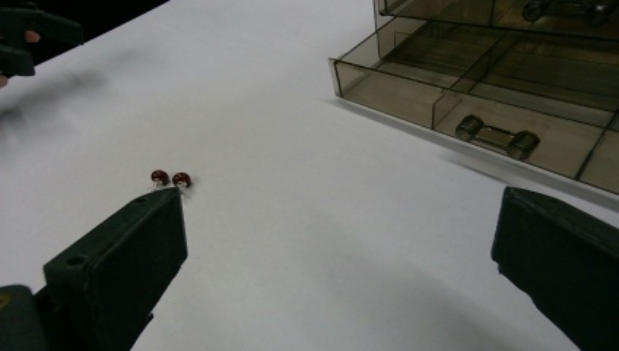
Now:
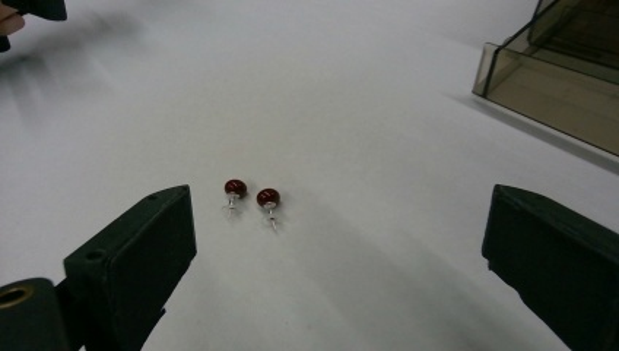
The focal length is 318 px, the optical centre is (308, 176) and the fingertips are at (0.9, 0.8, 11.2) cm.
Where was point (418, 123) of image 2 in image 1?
[297, 120]
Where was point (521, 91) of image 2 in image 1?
[366, 90]
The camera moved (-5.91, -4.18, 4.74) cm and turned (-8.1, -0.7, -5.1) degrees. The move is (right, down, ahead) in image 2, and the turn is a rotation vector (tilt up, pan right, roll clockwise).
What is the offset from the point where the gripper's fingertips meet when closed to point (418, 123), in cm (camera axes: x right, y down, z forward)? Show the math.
In image 1: (297, 120)
Lens distortion: small
Without the rotation = (297, 120) rotated by (8.1, 0.7, 5.1) degrees = (308, 72)
Disparity in x = 308 - 418 = -110 px
Pixels from centre = 308 - 308 = 0 px
Depth = (focal length * move right - pixels from centre * move ahead) / disparity = (318 * (-5.91) - 0 * 4.74) / (-110) = (-1879.38 - 0) / (-110) = -1879.38 / (-110) = 17.1 cm
Right of the camera = (x - centre x) * depth / focal length = (418 - 308) * 17.1 / 318 = 5.9 cm
Down from the camera = (y - centre y) * depth / focal length = (123 - 176) * 17.1 / 318 = -2.9 cm
Offset = (right, down, depth) - fingertips = (5.9, -2.9, 17.1) - (0.9, 0.8, 11.2) = (5.0, -3.7, 5.9) cm
If I closed now, would that point be between the fingertips? no
